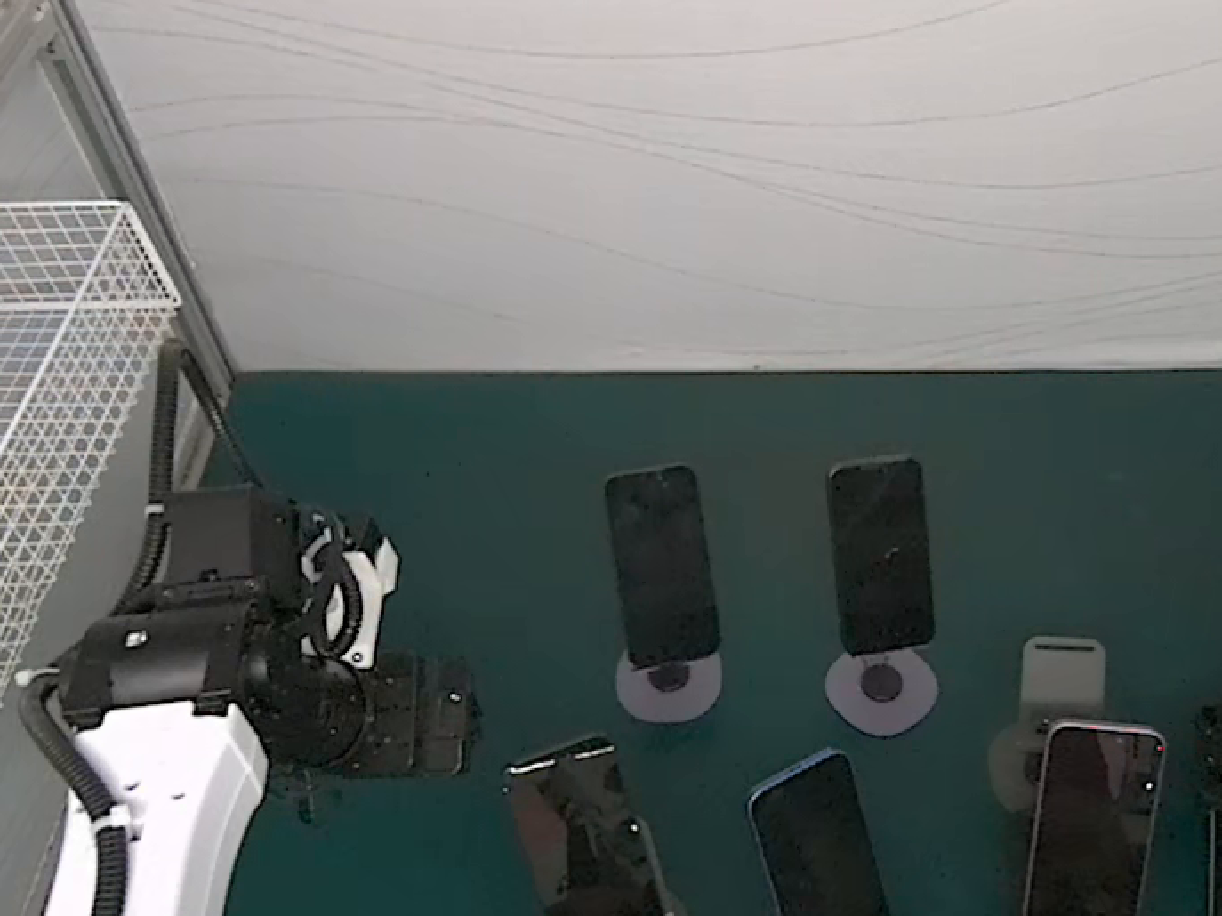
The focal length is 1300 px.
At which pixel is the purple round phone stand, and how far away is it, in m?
(881, 694), 1.023 m
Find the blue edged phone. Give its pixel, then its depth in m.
(811, 838), 0.784 m
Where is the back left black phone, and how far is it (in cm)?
(664, 575), 96.0 cm
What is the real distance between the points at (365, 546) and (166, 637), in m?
0.199
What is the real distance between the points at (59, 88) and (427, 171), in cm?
27.8
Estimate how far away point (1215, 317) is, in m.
1.245
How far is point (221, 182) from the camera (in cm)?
110.3
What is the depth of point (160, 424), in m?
0.638
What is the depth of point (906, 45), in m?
1.009
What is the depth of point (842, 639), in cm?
97.2
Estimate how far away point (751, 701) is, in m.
1.019
